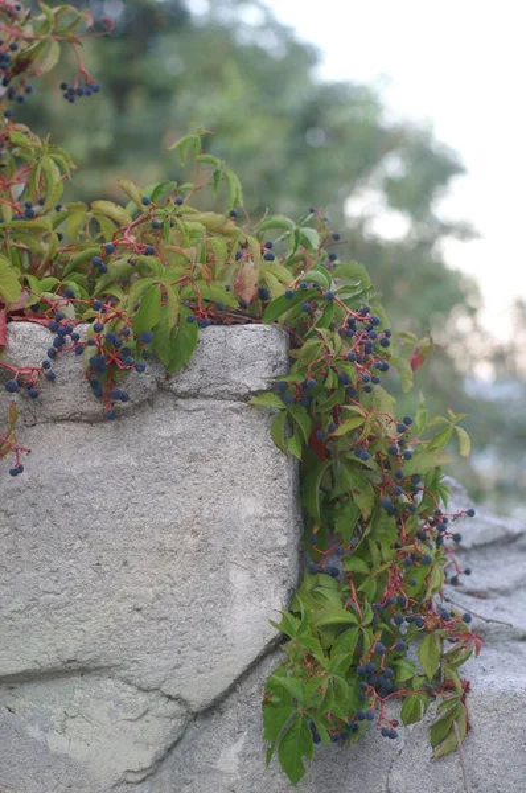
### Estimate the camera's range to the weathered gray stone at (233,362). In centimeters, please.
98.6

### What's the camera's distance to the green leaf at (296,750), in centimeters?
95.6

### Estimate depth: the spot at pixel (501,644). In centimeters, please.
111.4

